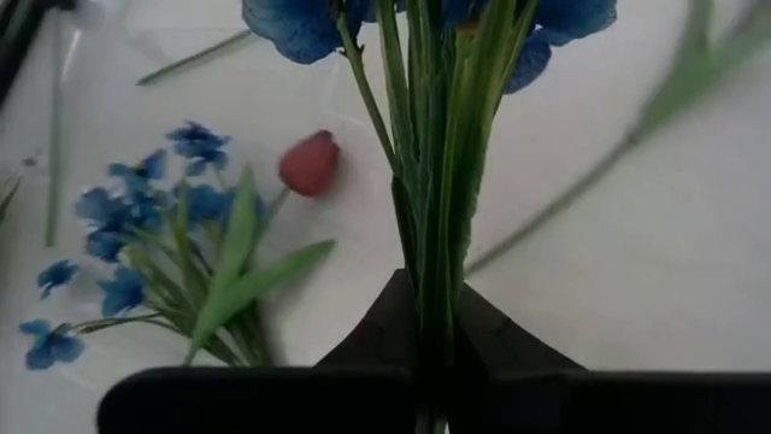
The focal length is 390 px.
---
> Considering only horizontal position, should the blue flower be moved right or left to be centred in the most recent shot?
Right.
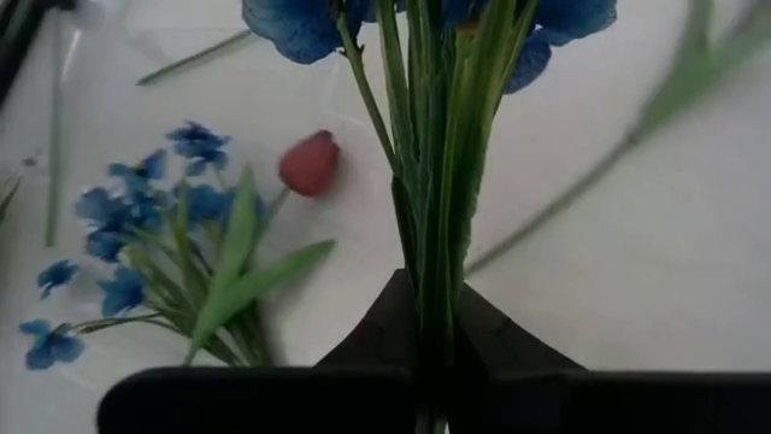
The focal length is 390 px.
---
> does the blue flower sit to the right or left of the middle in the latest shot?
Left.
